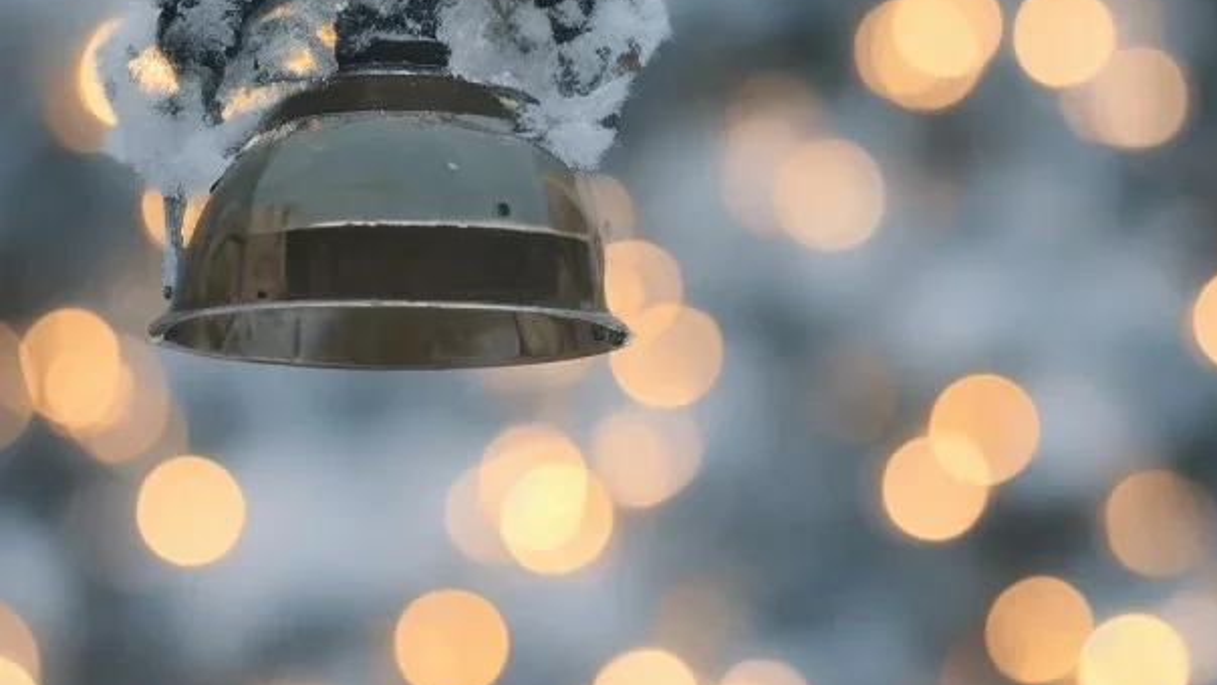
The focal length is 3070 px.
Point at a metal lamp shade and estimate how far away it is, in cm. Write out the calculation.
Position in the image: (393, 238)
Edge pixels: (184, 250), (595, 234)
Apparent size = sqrt((595 - 184)^2 + (250 - 234)^2) = 411 px
Real size ≈ 7.8 cm
Depth = focal length * real size / apparent size = 3070 * 7.8 / 411 = 58.3 cm
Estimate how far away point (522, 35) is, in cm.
61.5
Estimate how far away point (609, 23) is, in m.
0.611
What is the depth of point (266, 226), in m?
0.578
